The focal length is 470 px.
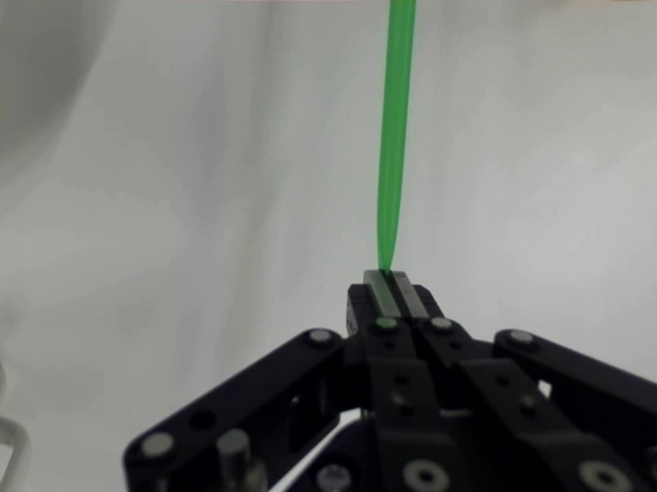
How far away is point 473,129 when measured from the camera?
0.21 metres

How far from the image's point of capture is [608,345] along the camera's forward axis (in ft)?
0.86

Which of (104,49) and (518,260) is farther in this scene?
(518,260)

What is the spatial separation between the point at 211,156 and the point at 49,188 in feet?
0.24

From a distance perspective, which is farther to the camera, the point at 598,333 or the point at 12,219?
the point at 598,333

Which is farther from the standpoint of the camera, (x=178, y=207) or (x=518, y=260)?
(x=518, y=260)

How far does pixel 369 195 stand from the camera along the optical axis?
0.710 ft

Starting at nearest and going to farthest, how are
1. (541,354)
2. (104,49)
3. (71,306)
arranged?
(541,354) → (104,49) → (71,306)

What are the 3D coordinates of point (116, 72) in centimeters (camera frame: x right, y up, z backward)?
(-8.7, 7.1, -18.5)

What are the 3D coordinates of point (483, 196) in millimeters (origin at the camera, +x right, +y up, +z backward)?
(71, 23, -222)

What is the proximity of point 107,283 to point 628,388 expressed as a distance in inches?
8.19

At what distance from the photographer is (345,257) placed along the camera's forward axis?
0.747 feet

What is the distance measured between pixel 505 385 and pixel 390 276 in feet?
0.23

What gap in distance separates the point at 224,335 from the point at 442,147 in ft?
0.46

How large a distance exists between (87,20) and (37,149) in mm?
59

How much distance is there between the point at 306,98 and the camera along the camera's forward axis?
19.7 cm

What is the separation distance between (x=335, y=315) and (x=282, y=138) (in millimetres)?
94

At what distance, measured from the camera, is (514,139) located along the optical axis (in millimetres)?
213

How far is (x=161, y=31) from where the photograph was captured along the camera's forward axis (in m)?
0.18

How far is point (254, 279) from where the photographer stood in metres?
0.23

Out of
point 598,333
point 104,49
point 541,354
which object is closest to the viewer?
point 541,354

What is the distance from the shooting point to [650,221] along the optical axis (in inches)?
9.27

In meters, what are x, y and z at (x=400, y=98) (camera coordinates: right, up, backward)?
(0.024, 0.050, -0.162)
